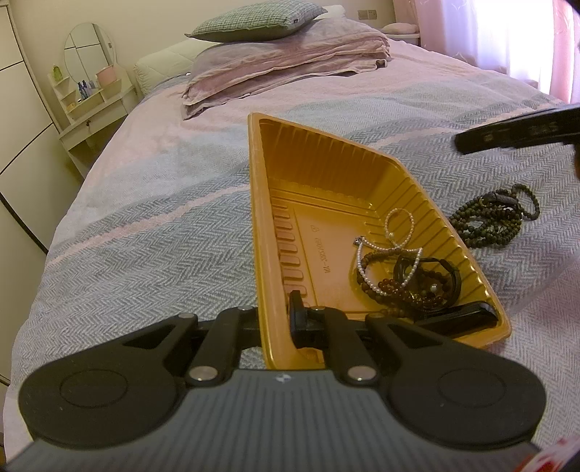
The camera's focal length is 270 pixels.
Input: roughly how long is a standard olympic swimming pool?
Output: 50 meters
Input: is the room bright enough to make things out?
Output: yes, it's well lit, with light coming through the curtain at the top right.
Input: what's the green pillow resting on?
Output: it's on top of other pillows at the far end of the bed.
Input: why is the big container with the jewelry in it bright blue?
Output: it isn't blue, it's yellowish-orange.
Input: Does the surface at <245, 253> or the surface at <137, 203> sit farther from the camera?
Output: surface at <137, 203>
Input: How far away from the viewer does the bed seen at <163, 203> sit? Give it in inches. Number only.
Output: 17.4
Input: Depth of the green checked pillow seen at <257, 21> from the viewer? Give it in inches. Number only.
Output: 26.5
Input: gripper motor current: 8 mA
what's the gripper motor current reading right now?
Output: the gripper motor current is 8 mA.
